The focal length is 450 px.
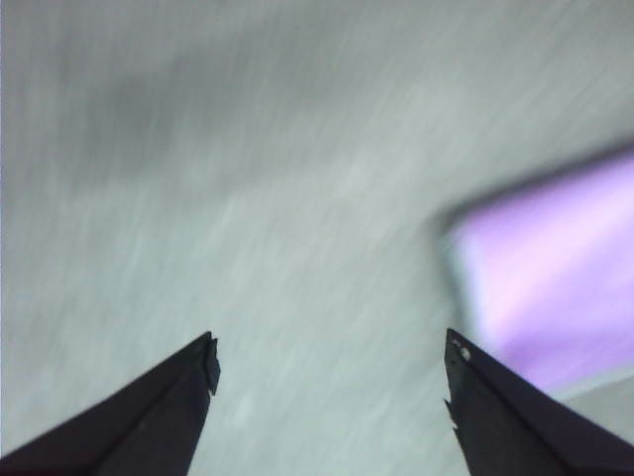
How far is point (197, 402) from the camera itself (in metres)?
0.11

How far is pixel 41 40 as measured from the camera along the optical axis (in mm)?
209

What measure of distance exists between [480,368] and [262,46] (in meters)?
0.17

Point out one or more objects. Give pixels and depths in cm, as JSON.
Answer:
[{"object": "clothes", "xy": [555, 278], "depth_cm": 22.5}]

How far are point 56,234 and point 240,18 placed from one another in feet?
0.46

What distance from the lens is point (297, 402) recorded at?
25.6cm

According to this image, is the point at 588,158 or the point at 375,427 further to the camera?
the point at 375,427

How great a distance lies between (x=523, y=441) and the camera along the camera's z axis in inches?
3.30

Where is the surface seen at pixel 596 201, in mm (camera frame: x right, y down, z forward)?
(123, -16, 208)

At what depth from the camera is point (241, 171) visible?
225mm

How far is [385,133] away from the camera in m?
0.22

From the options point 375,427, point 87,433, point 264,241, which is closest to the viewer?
point 87,433

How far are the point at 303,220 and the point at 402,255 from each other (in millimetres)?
56

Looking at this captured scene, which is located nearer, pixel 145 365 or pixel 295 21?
pixel 295 21

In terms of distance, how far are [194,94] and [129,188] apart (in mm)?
57

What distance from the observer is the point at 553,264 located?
0.731 feet

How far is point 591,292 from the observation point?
22.9 cm

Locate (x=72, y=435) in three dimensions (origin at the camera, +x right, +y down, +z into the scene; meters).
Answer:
(-0.044, 0.034, 0.077)
